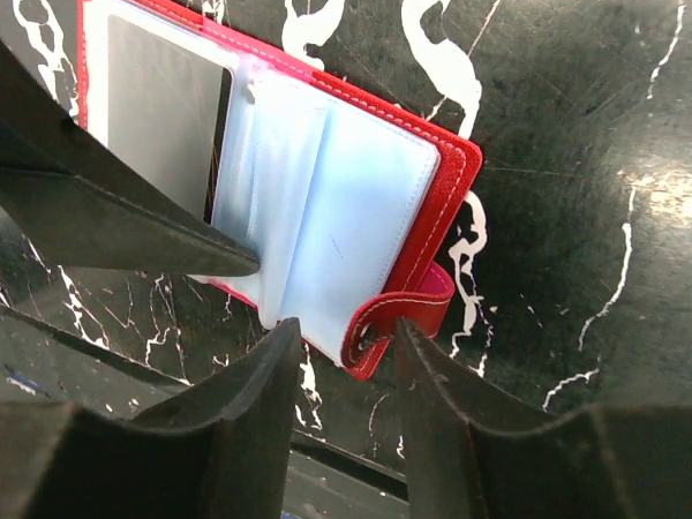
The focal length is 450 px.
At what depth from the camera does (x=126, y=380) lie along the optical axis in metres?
0.289

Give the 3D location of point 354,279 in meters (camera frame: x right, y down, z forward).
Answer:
(0.003, 0.007, 0.161)

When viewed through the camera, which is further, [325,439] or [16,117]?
[325,439]

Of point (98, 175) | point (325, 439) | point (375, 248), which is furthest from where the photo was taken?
point (325, 439)

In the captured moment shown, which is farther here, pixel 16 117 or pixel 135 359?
pixel 135 359

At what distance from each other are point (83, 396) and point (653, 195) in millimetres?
361

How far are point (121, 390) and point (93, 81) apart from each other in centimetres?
20.2

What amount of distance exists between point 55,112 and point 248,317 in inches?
4.49

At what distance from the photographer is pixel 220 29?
0.151 meters

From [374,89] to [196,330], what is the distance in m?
0.151

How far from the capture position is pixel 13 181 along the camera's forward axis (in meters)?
0.119

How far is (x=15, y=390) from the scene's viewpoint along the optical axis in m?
0.369

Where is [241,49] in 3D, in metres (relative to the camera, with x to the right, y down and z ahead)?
(-0.034, -0.069, 0.150)

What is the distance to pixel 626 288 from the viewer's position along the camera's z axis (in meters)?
0.130

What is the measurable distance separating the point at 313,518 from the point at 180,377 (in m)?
0.113

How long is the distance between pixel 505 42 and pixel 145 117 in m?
0.128

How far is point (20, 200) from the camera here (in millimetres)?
127

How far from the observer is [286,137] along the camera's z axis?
14.9cm

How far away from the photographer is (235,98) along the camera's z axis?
15.1 cm

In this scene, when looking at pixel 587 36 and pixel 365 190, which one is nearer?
pixel 587 36

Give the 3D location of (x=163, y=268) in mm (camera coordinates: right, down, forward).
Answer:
(-69, 3, 170)

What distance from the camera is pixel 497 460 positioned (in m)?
0.047

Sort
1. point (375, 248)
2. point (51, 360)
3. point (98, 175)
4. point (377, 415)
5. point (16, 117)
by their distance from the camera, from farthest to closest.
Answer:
1. point (51, 360)
2. point (377, 415)
3. point (375, 248)
4. point (98, 175)
5. point (16, 117)
